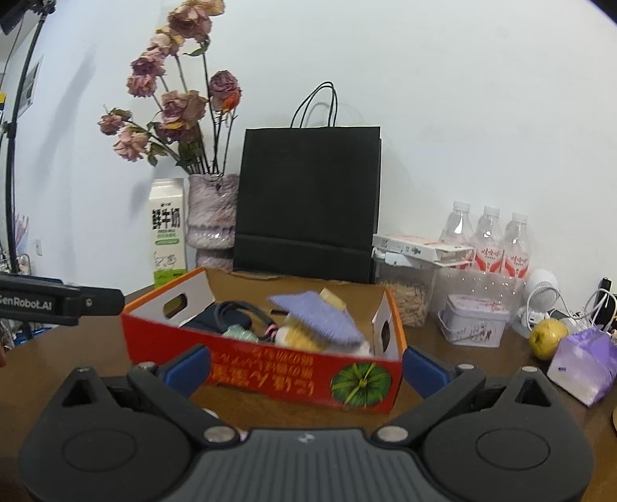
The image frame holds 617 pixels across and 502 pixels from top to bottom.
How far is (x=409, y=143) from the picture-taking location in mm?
523

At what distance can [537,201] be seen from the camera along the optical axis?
1.487ft

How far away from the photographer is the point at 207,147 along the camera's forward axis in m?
0.626

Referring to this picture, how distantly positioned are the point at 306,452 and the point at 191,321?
36.6cm

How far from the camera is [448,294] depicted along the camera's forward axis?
48.1cm

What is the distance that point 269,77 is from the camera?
0.581 metres

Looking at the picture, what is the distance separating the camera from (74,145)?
83.8 cm

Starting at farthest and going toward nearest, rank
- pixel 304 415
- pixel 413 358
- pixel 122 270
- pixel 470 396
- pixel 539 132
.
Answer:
pixel 122 270 > pixel 539 132 > pixel 304 415 > pixel 413 358 > pixel 470 396

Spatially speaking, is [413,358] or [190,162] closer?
[413,358]

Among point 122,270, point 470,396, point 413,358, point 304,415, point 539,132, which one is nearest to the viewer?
point 470,396

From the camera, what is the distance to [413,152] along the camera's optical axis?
1.720ft

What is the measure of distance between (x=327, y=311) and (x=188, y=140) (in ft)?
1.279

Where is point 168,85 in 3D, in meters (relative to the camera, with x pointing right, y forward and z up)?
(-0.383, 0.660, 0.470)

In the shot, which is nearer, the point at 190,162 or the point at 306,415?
the point at 306,415

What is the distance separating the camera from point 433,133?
0.504 meters

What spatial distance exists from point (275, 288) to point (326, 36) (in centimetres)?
54.8

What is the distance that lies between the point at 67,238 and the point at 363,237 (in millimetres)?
1188

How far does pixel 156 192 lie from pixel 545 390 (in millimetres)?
623

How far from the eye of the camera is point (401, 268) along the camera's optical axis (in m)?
0.469

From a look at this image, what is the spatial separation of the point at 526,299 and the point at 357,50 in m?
0.601

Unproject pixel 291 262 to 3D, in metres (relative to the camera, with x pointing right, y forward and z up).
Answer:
(-0.030, 0.513, -0.019)

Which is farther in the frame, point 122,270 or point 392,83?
point 122,270

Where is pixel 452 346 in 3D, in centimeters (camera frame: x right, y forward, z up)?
(22.8, 40.7, -14.6)
